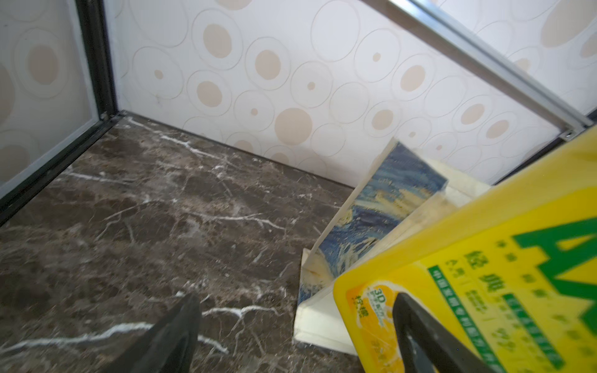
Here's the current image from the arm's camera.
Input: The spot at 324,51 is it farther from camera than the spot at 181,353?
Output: Yes.
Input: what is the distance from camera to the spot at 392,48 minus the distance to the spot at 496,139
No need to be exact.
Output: That's about -17cm.
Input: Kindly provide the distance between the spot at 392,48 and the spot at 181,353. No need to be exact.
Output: Approximately 58cm.
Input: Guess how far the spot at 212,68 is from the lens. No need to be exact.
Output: Looks like 47cm.
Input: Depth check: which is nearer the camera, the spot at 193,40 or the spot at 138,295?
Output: The spot at 138,295 is closer.
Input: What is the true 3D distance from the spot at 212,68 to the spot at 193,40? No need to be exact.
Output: 6cm or so.
